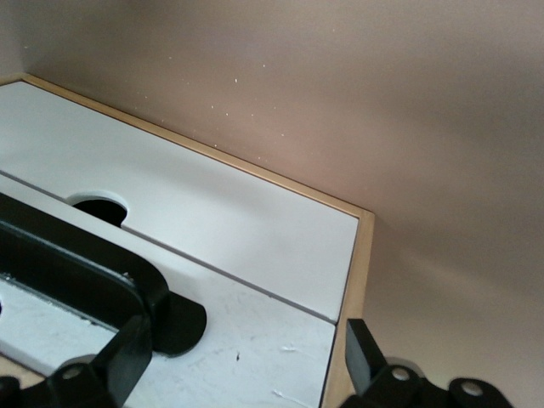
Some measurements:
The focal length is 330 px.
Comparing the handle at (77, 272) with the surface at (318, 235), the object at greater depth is the surface at (318, 235).
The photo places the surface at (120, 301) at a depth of 15.8 cm.
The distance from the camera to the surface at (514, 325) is 28.3 cm.
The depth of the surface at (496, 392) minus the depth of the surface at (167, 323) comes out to -7.1 cm.
